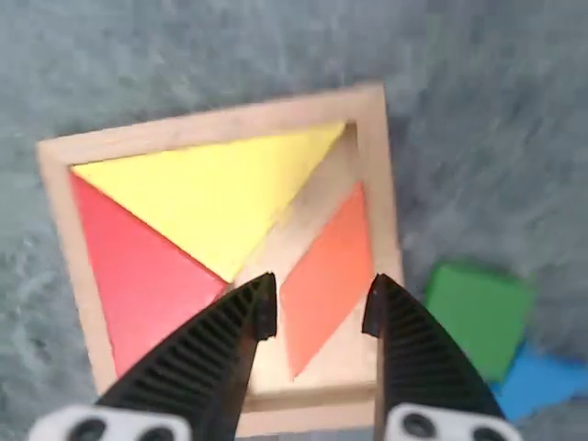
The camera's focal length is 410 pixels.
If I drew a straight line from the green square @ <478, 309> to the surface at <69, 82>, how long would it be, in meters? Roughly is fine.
about 0.17 m
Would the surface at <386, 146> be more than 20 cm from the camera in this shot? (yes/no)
no
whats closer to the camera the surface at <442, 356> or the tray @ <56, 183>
the surface at <442, 356>
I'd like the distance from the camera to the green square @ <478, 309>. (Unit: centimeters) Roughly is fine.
about 15 cm
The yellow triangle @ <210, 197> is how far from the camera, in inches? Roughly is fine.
about 6 in
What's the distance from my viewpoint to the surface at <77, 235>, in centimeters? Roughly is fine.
about 15 cm
